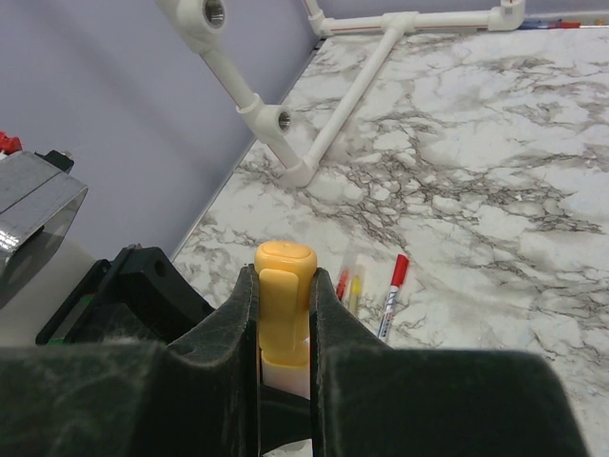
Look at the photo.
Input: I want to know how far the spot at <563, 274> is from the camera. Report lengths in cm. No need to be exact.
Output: 39 centimeters
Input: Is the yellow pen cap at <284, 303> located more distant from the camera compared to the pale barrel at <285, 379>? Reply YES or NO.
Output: NO
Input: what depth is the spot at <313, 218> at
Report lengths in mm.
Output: 560 millimeters
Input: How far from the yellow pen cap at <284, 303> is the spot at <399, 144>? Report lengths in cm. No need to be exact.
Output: 48 centimeters
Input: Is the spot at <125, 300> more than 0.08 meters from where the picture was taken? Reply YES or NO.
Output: YES
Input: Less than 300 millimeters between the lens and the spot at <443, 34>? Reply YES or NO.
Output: NO
